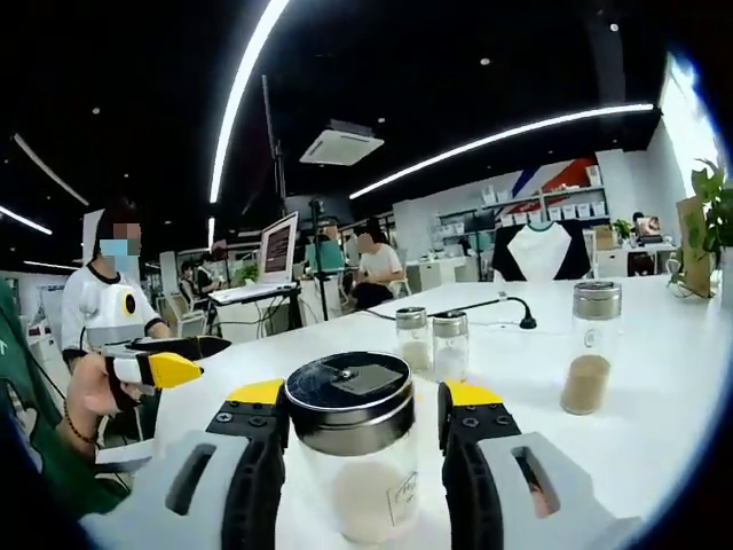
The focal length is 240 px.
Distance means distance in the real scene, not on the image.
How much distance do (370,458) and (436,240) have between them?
556.0 centimetres

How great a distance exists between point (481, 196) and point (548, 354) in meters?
5.285

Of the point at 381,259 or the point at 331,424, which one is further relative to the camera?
the point at 381,259

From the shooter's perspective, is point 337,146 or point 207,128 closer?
point 207,128

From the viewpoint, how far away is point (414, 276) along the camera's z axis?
11.944ft

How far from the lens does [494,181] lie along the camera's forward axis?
4535 millimetres

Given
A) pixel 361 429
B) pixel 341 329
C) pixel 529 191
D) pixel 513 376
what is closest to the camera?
pixel 361 429

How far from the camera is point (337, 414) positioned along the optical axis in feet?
0.222

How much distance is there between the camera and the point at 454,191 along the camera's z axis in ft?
16.546

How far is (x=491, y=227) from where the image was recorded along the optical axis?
11.126 feet

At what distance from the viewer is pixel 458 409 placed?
0.075m

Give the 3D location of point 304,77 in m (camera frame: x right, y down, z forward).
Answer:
(-0.566, -1.863, 1.671)

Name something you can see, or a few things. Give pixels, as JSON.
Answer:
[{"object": "white table", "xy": [664, 378]}, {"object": "glass seasoning bottle", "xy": [351, 460]}]

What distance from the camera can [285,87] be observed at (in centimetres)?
176.2

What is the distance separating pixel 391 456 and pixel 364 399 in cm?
3.1

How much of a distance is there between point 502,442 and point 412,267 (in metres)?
3.678

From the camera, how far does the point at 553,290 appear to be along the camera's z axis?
62.4 centimetres

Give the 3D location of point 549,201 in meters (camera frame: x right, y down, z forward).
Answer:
(3.566, -1.418, 3.505)
